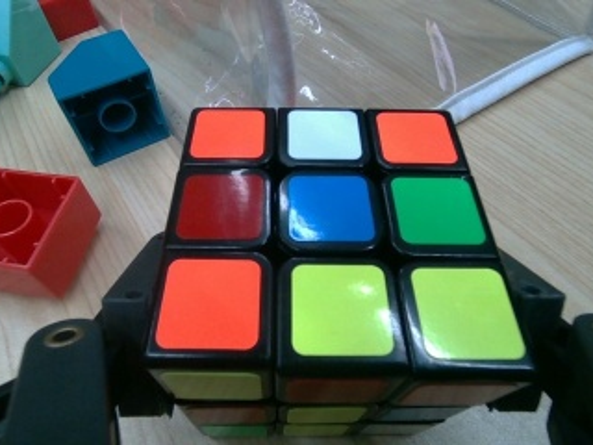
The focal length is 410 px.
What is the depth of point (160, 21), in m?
0.21
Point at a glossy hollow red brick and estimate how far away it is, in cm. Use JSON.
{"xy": [8, 243], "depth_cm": 11.0}
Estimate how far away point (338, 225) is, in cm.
7.0
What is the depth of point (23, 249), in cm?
11.4
